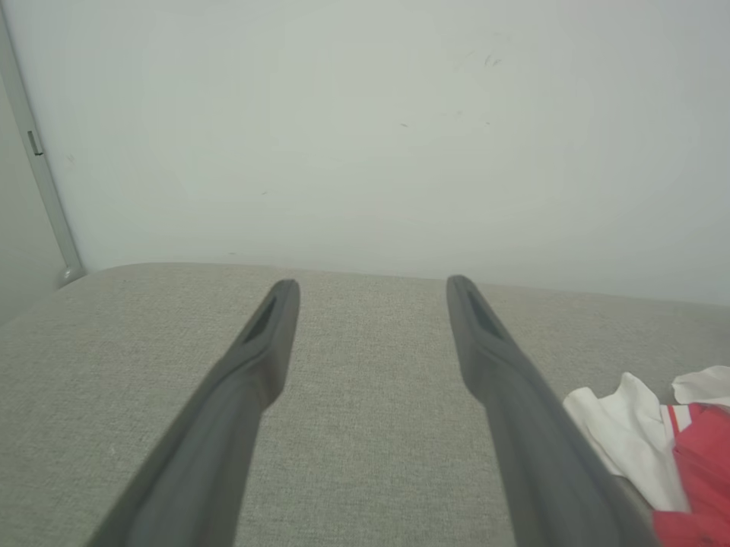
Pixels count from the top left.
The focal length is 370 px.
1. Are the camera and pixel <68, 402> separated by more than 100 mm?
yes
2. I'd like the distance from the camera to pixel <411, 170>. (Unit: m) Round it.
Pixel <411, 170> sits about 0.55 m away.
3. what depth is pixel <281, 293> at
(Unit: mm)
It's roughly 96 mm from the lens.
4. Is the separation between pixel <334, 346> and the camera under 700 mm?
yes
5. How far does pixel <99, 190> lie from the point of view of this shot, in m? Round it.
Approximately 0.61 m.
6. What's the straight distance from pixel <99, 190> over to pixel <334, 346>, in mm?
I get 528 mm.
